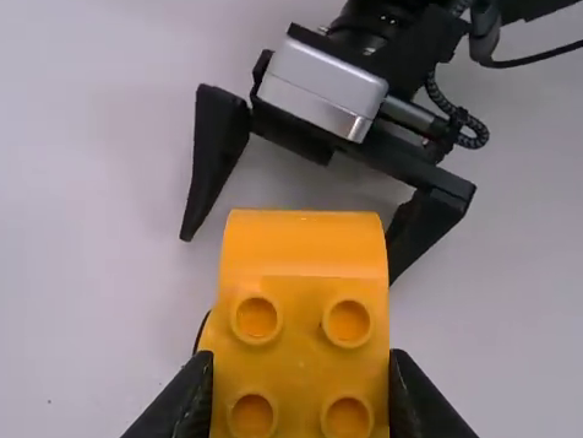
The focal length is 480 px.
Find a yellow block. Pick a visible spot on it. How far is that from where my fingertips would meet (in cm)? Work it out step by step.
Where the fingertips would meet: at (294, 378), depth ~ 9.5 cm
Yellow block: at (297, 328), depth ~ 8.8 cm
Ahead = object depth - fingertip depth = 8.8 - 9.5 = -0.7 cm
Right of the fingertips ~ 0.0 cm
Down from the fingertips ~ -1.2 cm
Total distance = sqrt(ahead**2 + right**2 + down**2) = sqrt((-0.7)**2 + 0.0**2 + (-1.2)**2) = 1.4 cm
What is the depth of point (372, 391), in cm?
8.5
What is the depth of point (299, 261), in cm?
9.2
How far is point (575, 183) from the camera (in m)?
0.300
